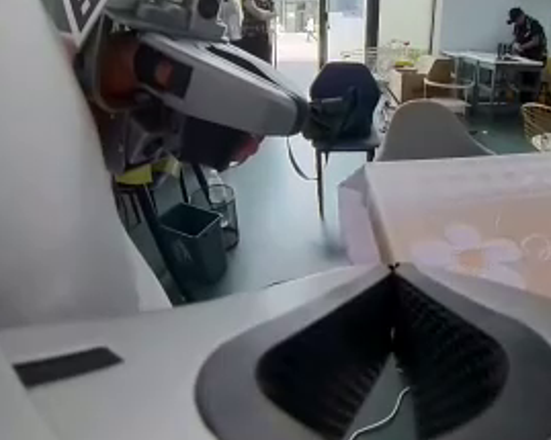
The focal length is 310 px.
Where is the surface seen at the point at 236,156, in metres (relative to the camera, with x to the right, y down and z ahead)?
(-0.026, -0.040, 0.208)

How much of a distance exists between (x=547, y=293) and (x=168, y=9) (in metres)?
0.526

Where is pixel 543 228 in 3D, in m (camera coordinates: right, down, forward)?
(0.470, 0.050, 0.435)

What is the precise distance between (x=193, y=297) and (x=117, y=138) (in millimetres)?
1382

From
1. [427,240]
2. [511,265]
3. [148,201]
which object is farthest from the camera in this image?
[148,201]

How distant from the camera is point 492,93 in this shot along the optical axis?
2.658m

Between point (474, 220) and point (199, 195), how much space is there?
5.200ft

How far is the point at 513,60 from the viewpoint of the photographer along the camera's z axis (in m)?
2.406

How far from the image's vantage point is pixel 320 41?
3.748 meters

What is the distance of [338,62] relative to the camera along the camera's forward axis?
175.1 centimetres

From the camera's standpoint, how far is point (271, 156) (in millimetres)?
2711

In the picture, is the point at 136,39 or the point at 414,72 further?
the point at 414,72

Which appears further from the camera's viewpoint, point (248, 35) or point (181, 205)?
point (248, 35)

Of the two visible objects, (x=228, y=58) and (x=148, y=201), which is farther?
(x=148, y=201)

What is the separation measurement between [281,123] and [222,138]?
0.056m

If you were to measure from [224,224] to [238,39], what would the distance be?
224.9 cm

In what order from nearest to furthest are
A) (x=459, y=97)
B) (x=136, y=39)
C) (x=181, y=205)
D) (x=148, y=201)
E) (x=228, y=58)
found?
(x=136, y=39) → (x=228, y=58) → (x=148, y=201) → (x=181, y=205) → (x=459, y=97)

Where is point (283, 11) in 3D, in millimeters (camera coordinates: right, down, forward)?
(-75, -2717, 3621)

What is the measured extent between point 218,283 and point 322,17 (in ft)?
11.917

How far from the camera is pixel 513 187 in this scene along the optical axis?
551mm

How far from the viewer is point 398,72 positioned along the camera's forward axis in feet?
10.446

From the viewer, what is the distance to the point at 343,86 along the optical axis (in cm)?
171.3

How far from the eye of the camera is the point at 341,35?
3695mm
